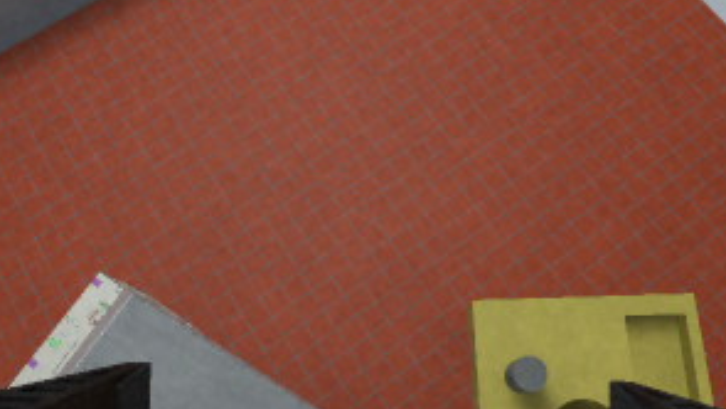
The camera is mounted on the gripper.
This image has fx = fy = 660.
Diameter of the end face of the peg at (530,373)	2 cm
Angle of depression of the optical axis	73 deg
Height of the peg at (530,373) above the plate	4 cm
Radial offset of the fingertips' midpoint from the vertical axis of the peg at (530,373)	8 cm
